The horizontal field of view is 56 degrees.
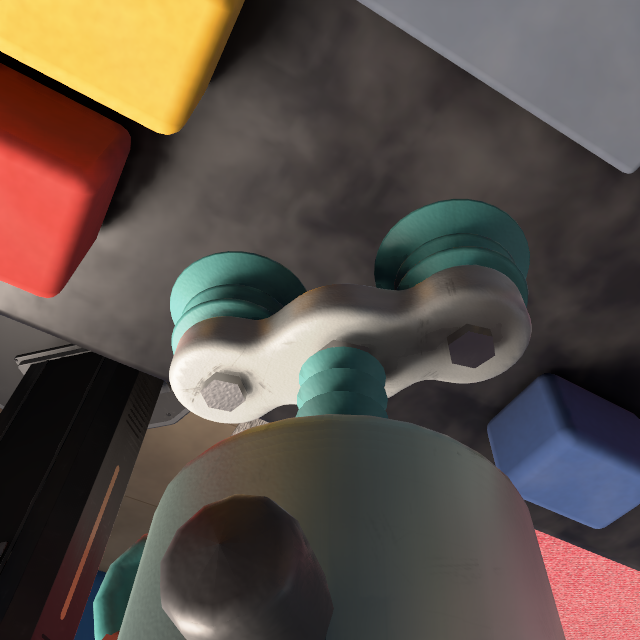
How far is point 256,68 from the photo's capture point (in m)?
0.258

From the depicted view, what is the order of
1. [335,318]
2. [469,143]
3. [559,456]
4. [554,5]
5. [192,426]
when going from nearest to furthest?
[335,318] < [554,5] < [469,143] < [559,456] < [192,426]

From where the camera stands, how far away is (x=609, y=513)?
13.77 inches

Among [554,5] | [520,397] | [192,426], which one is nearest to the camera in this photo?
[554,5]

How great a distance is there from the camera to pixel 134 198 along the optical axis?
0.298 m

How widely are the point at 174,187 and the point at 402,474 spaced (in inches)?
10.13

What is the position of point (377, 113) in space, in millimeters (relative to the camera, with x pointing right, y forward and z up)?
(26, 268, 93)

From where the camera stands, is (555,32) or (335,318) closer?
(335,318)

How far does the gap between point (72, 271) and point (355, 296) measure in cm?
20.1

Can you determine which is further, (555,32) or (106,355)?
(106,355)

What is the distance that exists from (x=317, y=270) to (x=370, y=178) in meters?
0.059

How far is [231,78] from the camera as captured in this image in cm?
26.1

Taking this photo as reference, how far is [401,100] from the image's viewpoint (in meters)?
0.264

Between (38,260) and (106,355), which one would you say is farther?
(106,355)

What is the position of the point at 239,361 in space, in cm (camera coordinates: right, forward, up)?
(-1.5, 11.4, -0.8)

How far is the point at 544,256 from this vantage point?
0.310m

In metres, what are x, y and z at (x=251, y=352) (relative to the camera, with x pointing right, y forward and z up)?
(-0.013, 0.113, -0.006)

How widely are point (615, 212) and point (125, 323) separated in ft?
0.880

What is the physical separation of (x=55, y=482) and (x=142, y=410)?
0.191 metres

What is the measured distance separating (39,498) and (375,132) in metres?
0.673

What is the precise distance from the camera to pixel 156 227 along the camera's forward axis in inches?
12.09

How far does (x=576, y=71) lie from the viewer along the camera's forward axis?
245 mm

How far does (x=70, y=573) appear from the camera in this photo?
0.694 metres
